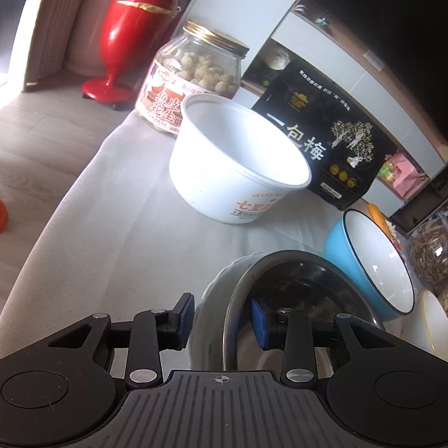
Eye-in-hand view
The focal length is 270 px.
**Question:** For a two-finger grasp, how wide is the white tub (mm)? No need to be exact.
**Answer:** 111 mm, roughly.

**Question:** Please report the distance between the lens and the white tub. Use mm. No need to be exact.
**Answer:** 207 mm.

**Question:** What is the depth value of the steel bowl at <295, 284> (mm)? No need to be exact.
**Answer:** Maybe 203 mm.

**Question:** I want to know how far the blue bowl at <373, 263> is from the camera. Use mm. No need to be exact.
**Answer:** Close to 312 mm.

